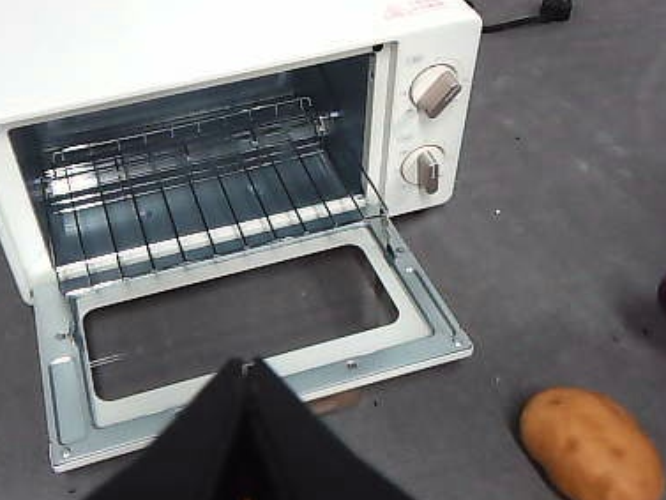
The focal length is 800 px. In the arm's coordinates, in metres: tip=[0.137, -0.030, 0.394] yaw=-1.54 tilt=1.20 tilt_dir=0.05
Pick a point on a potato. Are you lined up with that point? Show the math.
Potato: at (592, 453)
Going straight down, the gripper lands: below the image
Gap right in the image ~ 0.186 m
Gap up in the image ~ 0.193 m
Image right, in the arm's axes = (cos(yaw), sin(yaw)) = (cos(-1.54), sin(-1.54)) = (0.031, -1.000)
Image up, in the arm's axes = (-sin(yaw), cos(yaw)) = (1.000, 0.031)
Move = gap right * image right + gap up * image up = 0.186 * (0.031, -1.000) + 0.193 * (1.000, 0.031) = (0.199, -0.180) m
Target = tip + move = (0.137, -0.030) + (0.199, -0.180) = (0.336, -0.210) m
Length of the move = sqrt(0.199**2 + (-0.180)**2) = 0.268 m
Lined up (within 0.02 m)? 0.268 >= 0.02, so no
